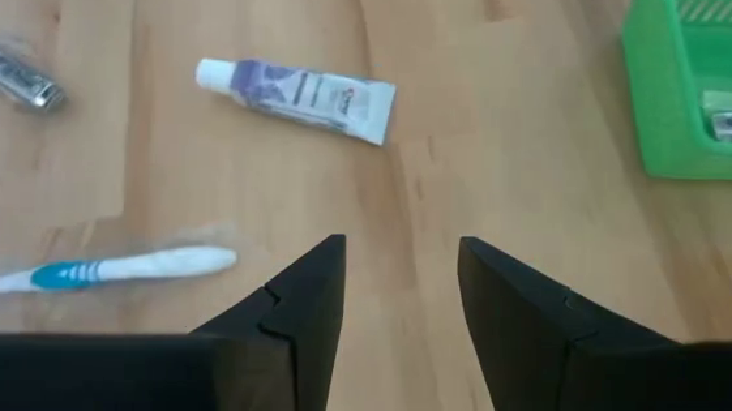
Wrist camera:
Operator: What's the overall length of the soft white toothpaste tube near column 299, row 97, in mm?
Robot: 101 mm
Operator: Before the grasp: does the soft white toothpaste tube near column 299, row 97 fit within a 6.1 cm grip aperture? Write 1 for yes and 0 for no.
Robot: 1
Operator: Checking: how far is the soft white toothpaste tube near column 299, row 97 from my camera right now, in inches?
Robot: 8.4 in
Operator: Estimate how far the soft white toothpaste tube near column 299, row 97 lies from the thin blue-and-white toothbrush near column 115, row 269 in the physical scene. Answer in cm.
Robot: 11.7 cm
